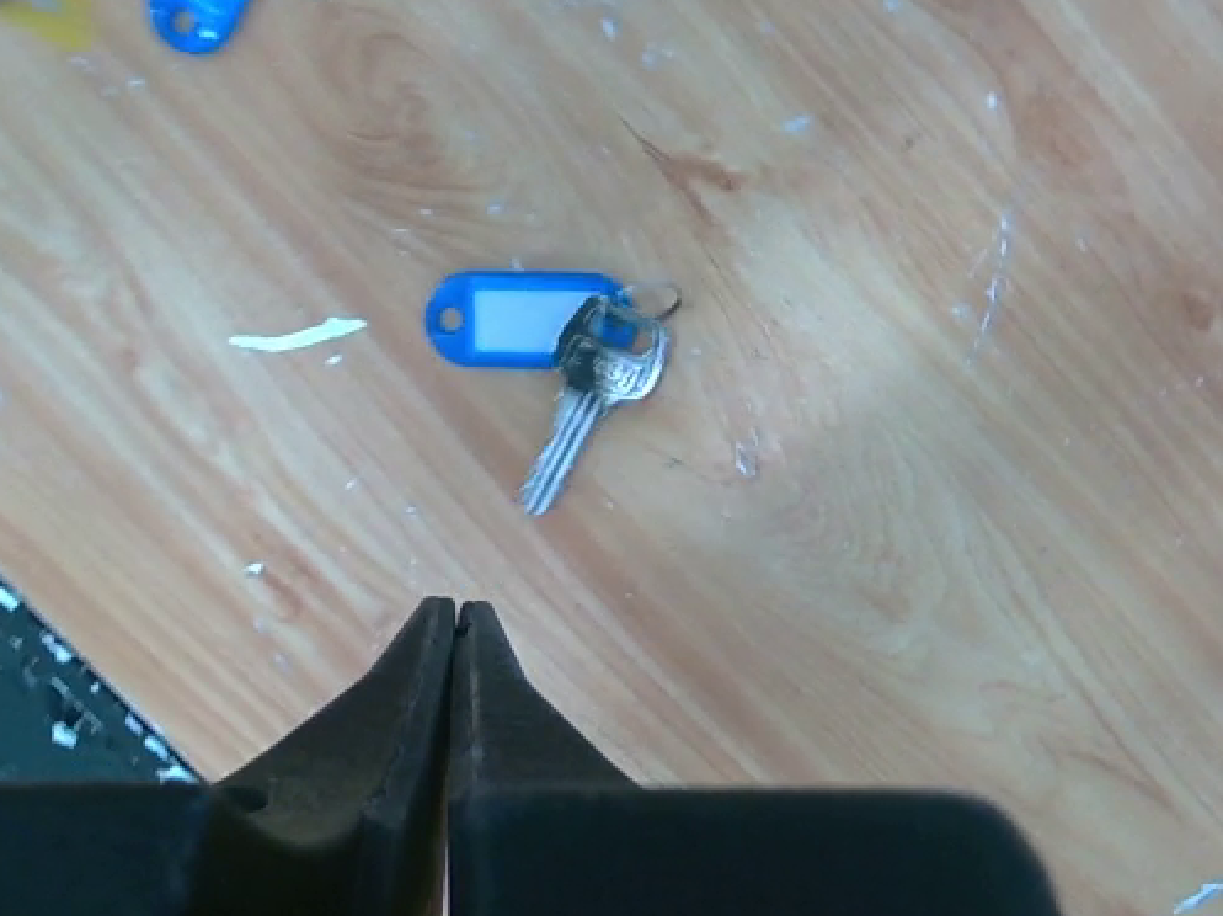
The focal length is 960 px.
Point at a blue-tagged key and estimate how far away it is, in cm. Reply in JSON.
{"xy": [490, 318], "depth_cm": 22.2}
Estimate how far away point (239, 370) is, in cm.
23.9
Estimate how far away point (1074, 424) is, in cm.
21.4
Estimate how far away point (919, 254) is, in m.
0.210
